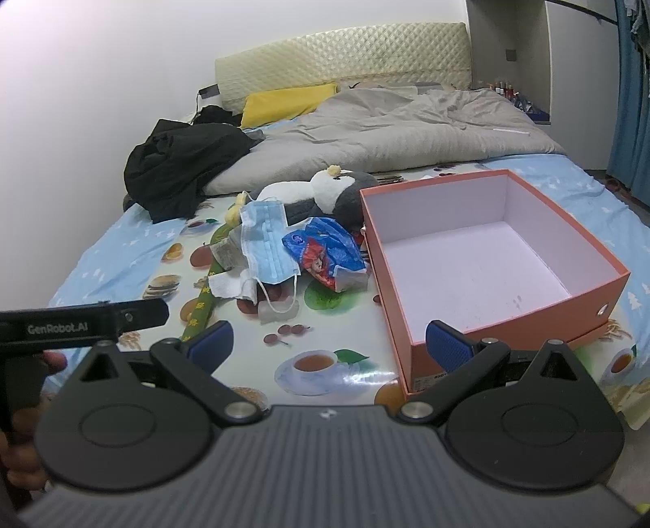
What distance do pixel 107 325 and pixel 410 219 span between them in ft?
1.700

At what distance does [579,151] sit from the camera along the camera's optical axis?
1551 mm

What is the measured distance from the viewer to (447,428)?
0.161 feet

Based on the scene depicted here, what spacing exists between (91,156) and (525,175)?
1.981 m

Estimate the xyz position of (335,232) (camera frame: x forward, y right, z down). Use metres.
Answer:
(0.502, 0.008, -0.032)

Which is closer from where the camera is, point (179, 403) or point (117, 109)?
point (179, 403)

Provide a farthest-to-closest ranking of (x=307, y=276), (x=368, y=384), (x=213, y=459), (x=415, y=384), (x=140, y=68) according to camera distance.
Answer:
(x=140, y=68) → (x=307, y=276) → (x=368, y=384) → (x=415, y=384) → (x=213, y=459)

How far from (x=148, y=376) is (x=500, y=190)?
0.625 m

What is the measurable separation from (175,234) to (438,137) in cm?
81.4

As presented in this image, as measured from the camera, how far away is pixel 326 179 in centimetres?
61.3

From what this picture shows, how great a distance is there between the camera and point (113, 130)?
4.510 feet

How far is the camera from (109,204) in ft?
4.500

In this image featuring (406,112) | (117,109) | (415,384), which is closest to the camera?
(415,384)

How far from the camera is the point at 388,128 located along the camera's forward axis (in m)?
0.893

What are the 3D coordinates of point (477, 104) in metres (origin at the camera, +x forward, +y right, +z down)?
(1.164, 0.684, -0.679)

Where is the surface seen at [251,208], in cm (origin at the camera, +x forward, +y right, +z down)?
(55.2, -14.9, -7.9)

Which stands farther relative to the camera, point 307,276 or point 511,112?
point 511,112

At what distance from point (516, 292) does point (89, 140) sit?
6.363ft

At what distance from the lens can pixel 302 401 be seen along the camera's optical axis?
0.348 meters

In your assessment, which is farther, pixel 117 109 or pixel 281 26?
pixel 281 26

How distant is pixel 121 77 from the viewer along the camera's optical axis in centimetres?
135.5

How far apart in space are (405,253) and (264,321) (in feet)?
0.908

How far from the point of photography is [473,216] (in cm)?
56.1
